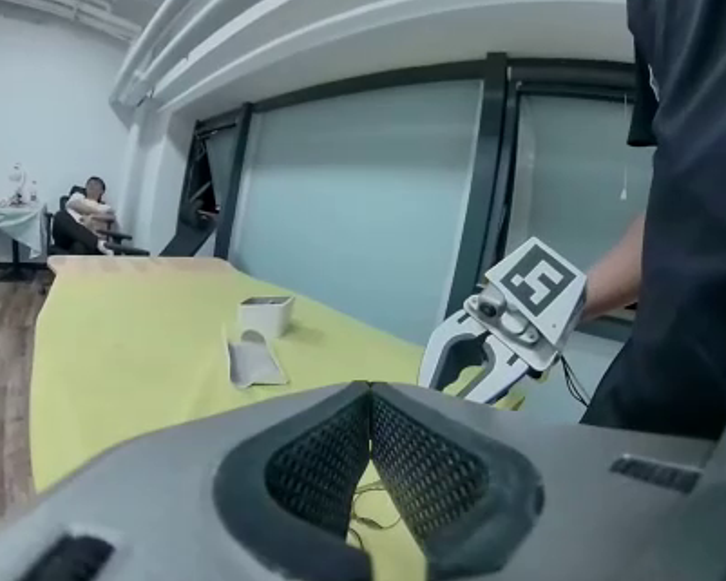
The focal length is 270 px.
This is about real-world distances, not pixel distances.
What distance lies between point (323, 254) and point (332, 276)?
0.132 metres

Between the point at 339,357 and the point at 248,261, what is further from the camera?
the point at 248,261

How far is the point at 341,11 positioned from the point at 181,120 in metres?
1.973

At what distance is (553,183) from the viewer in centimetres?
93.7

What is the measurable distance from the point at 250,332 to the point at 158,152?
2.517 m

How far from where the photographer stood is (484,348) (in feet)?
0.831

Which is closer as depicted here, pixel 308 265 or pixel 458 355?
pixel 458 355

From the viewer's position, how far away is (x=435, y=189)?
110.9 cm

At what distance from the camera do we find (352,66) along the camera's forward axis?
107.1 centimetres

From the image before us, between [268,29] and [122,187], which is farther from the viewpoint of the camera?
[122,187]

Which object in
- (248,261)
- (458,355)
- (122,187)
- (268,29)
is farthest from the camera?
(122,187)

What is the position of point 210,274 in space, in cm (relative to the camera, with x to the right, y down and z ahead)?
(-62.3, -5.5, 104.1)

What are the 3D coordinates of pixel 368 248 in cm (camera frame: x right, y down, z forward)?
(2.6, -20.2, 131.6)

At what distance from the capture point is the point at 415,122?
111.3 centimetres

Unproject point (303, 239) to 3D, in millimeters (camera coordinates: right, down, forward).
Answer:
(-344, -287, 1529)

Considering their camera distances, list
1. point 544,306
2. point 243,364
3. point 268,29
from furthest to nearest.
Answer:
point 268,29
point 243,364
point 544,306

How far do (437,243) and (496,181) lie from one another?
1.204ft

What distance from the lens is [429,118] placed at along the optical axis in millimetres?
1074

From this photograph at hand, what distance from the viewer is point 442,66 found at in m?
0.957

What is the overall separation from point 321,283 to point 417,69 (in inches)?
47.25

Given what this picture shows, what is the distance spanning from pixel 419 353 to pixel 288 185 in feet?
4.290

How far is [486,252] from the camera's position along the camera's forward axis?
35.39 inches

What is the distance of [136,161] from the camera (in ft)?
7.065
